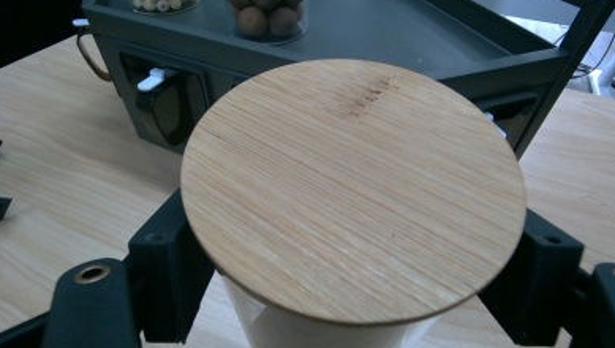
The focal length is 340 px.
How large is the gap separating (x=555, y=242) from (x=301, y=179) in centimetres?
5.3

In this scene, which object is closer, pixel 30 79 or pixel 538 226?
pixel 538 226

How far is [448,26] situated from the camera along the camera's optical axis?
11.07 inches

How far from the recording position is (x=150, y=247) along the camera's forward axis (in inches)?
2.58

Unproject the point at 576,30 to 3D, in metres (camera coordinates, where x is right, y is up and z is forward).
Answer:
(0.158, 0.084, 0.204)

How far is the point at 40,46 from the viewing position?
113.4 centimetres

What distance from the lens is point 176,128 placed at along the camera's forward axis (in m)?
0.28

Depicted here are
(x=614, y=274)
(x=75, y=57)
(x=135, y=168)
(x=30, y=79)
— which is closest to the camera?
(x=614, y=274)

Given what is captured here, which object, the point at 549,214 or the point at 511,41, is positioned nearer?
the point at 511,41

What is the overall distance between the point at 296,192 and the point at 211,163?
0.02 meters

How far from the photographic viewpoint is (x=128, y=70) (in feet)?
0.87

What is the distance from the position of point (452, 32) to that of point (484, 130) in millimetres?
232

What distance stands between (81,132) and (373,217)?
392 millimetres

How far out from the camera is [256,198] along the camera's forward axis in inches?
2.55

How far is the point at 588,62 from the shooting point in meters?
1.80

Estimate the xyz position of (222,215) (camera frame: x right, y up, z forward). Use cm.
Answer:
(-1.6, -0.8, 6.2)

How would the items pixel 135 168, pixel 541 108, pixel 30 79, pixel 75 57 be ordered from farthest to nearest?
1. pixel 75 57
2. pixel 30 79
3. pixel 135 168
4. pixel 541 108

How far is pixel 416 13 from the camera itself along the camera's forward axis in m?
0.30

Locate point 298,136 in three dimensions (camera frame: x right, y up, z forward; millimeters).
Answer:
(-2, 8, 75)

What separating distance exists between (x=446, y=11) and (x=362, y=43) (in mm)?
99

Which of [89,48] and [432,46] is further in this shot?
[89,48]

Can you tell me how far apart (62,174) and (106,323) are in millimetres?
329

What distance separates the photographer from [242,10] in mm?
242
